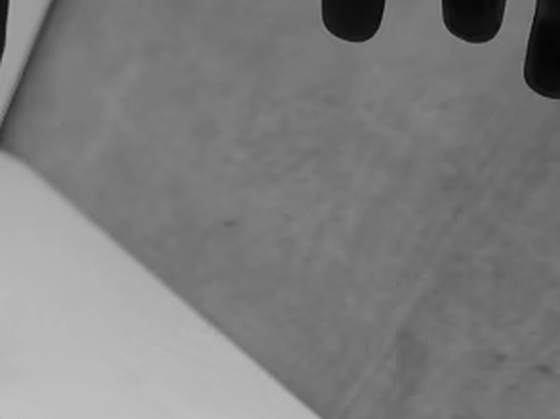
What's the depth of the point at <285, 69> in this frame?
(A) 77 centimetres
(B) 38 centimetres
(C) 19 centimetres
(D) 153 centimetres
A

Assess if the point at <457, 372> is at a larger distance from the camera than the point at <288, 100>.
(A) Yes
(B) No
B

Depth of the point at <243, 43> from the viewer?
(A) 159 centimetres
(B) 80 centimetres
B

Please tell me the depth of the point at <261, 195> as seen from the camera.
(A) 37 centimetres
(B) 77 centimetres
B

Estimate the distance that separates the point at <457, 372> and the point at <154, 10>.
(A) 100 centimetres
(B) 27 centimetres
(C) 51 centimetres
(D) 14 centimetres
C

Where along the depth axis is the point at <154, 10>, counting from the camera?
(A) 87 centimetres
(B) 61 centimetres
A

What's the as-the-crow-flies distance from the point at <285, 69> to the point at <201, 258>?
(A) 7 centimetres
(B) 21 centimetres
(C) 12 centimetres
B

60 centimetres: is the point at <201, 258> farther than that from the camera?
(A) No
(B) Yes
B

